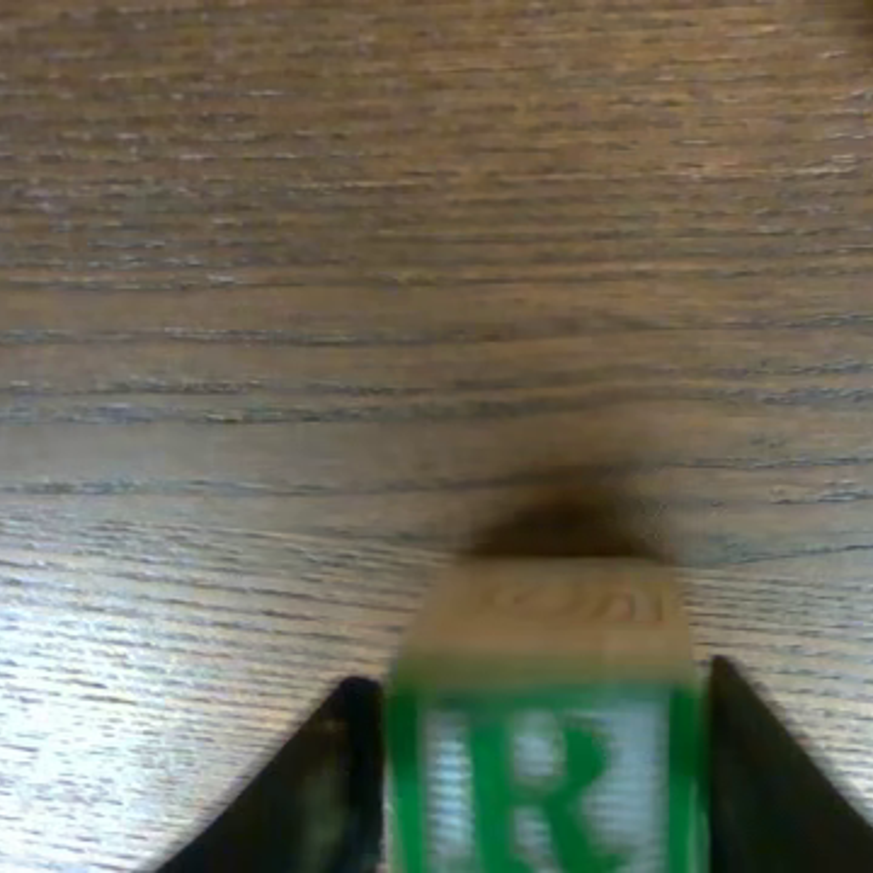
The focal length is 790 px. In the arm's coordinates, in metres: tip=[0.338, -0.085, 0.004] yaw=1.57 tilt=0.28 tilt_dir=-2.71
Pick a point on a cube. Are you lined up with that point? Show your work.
Cube: pixel (544, 702)
Where the gripper would land: (509, 716)
Error right in the picture ≈ 0.006 m
Error up in the picture ≈ 0.011 m
Picture right, in the arm's axes = (cos(yaw), sin(yaw)) = (cos(1.57), sin(1.57)) = (0.001, 1.000)
Picture up, in the arm's axes = (-sin(yaw), cos(yaw)) = (-1.000, 0.001)
Move = error right · picture right + error up · picture up = 0.006 · (0.001, 1.000) + 0.011 · (-1.000, 0.001) = (-0.011, 0.006) m
New position = tip + move = (0.338, -0.085) + (-0.011, 0.006) = (0.327, -0.079) m
Distance to move = √((-0.011)² + 0.006²) = 0.013 m
Lined up (within 0.02 m)? 0.013 < 0.02, so yes
